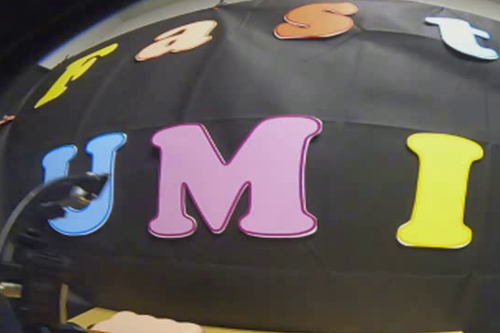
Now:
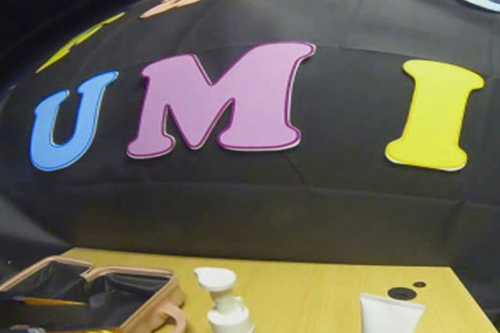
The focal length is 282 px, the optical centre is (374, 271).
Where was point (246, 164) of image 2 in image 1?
[268, 249]
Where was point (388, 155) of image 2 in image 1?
[399, 239]
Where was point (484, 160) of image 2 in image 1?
[488, 232]
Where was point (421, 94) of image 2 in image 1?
[426, 172]
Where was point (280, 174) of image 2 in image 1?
[301, 260]
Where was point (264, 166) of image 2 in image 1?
[285, 251]
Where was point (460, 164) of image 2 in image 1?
[466, 241]
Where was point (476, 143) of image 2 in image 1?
[479, 216]
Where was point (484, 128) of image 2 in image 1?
[486, 200]
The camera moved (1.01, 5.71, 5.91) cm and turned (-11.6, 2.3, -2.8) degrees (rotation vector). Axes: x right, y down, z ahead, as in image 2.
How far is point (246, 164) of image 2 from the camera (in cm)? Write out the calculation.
Same point in image 1: (268, 249)
Lens distortion: too large to triangulate
Depth ≈ 43.3 cm
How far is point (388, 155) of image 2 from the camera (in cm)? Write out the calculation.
Same point in image 1: (399, 239)
Lens distortion: too large to triangulate
Depth ≈ 46.6 cm
